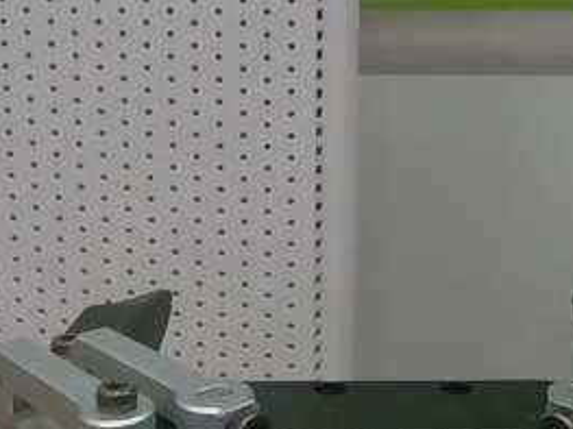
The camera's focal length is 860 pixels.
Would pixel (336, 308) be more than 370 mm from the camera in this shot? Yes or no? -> yes
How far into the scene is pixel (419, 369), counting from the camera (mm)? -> About 1226 mm.
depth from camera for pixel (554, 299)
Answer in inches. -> Somewhere near 46.5 in.
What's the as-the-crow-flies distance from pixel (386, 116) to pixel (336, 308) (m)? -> Looks like 0.521 m.
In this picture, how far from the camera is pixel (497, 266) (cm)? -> The depth is 117.5 cm.
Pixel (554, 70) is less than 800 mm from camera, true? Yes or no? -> no
